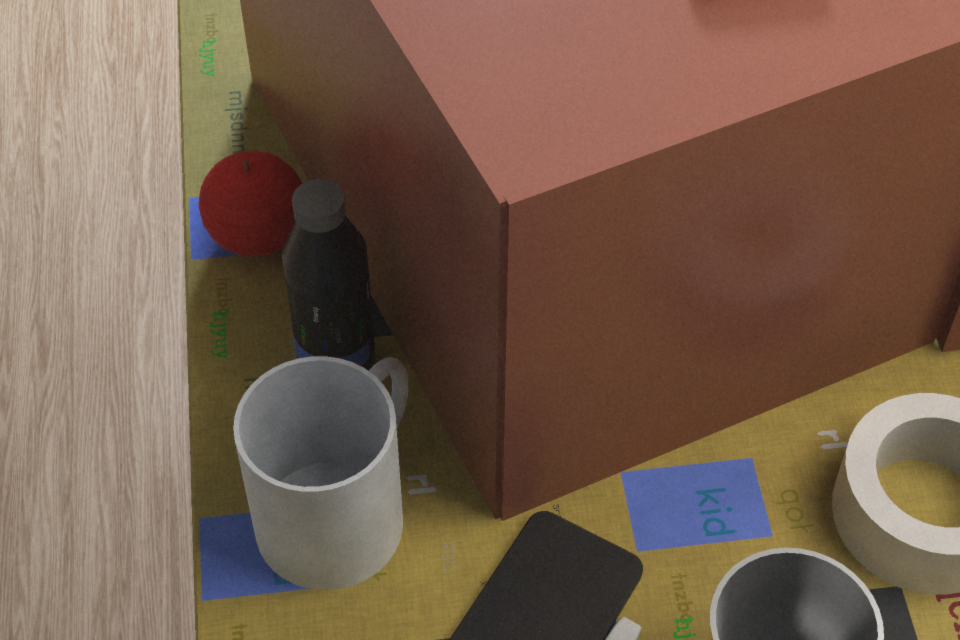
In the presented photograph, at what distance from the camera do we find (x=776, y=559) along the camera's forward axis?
892mm

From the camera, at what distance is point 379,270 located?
1079 mm

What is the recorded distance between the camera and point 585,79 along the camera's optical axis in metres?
0.840

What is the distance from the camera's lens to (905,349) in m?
1.095

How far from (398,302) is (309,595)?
19.3cm

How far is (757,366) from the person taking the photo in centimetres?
102.1

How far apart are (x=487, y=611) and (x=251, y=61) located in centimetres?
46.9

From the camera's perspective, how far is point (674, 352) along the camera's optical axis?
963 millimetres

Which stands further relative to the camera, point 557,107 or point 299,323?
point 299,323

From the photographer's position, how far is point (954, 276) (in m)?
1.048

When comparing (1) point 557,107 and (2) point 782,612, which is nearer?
(1) point 557,107

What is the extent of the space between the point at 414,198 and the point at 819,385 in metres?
0.312

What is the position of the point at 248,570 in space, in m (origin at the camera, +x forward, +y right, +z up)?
(1.004, -0.138, -0.149)

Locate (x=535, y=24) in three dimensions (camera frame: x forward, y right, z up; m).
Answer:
(0.863, 0.028, 0.152)

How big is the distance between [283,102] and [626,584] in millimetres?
422

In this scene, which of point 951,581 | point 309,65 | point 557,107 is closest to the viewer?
point 557,107

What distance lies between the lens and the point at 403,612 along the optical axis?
0.987 metres
